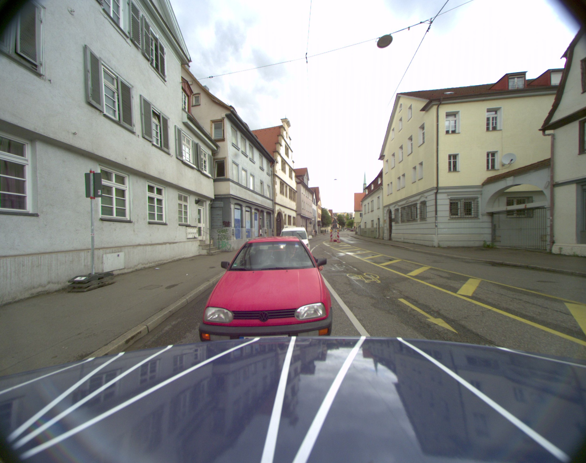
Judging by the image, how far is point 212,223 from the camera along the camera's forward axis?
14.5m

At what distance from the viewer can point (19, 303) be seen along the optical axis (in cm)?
423

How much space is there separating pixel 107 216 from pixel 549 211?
778 inches

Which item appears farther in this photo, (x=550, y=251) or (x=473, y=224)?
(x=473, y=224)

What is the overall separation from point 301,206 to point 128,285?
32624 mm

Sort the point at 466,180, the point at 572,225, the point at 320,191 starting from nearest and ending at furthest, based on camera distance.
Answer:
the point at 572,225 < the point at 466,180 < the point at 320,191

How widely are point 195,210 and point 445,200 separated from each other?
687 inches

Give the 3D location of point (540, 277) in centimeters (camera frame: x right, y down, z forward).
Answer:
(826, 147, 689)

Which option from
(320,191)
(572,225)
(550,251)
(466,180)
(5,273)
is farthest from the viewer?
(320,191)

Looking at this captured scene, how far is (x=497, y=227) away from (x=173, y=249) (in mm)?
20801

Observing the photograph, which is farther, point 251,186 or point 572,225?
point 251,186

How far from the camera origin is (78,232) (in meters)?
5.52

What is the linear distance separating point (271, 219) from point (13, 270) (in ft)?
64.6

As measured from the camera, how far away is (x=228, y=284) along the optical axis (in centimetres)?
313

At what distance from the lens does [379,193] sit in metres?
29.3

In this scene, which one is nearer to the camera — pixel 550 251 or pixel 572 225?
pixel 572 225

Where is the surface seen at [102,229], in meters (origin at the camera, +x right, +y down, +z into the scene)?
(-5.78, -0.14, 6.19)

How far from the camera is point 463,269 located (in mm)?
8382

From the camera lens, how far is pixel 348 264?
31.4 feet

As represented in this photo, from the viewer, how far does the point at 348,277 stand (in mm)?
7095

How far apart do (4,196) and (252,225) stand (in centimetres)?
1377

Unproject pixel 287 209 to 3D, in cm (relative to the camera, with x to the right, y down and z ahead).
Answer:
(-91, -348, 2924)

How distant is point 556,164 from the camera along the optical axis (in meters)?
10.4
